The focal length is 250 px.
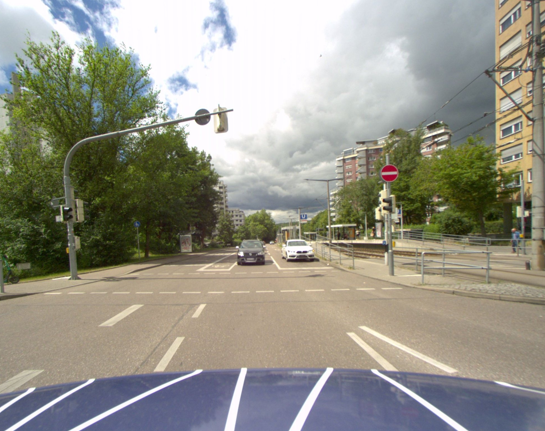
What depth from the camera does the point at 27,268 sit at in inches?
484

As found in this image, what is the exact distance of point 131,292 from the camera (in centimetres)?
746

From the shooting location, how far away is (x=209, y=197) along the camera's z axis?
108 ft

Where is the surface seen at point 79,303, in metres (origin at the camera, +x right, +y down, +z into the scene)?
(-5.23, 2.35, 6.11)

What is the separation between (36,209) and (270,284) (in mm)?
16601

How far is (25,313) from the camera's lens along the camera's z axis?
16.9 ft

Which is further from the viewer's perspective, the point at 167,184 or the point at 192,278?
the point at 167,184

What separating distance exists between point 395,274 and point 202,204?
26.8 metres

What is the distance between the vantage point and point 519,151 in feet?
97.5

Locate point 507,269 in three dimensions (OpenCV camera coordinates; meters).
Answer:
(9.31, 2.26, 11.20)

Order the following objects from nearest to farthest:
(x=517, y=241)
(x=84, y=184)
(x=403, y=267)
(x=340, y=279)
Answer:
(x=340, y=279), (x=403, y=267), (x=517, y=241), (x=84, y=184)

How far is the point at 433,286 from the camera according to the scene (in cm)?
799

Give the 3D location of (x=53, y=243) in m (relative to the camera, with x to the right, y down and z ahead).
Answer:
(-13.21, 1.63, 13.75)

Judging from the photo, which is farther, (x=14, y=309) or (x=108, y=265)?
(x=108, y=265)

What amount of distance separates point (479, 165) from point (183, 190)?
92.8 ft

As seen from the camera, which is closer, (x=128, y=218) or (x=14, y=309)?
(x=14, y=309)

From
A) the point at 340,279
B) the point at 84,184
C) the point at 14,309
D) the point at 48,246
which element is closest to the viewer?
the point at 14,309

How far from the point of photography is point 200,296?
276 inches

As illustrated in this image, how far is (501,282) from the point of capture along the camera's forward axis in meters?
8.72

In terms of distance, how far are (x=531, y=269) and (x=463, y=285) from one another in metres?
3.83

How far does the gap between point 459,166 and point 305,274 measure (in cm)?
2756

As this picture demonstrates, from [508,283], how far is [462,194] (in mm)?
24560

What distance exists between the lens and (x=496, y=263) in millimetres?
13495
